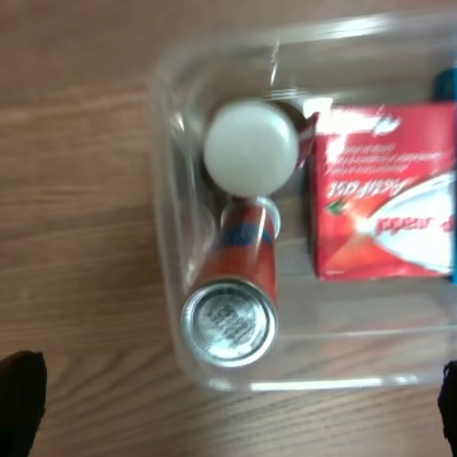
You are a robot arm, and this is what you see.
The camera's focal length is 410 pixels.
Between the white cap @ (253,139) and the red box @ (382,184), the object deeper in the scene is the red box.
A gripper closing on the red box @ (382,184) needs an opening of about 7 cm.
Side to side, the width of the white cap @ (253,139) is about 3 cm.
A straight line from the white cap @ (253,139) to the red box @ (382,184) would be 11 cm long.
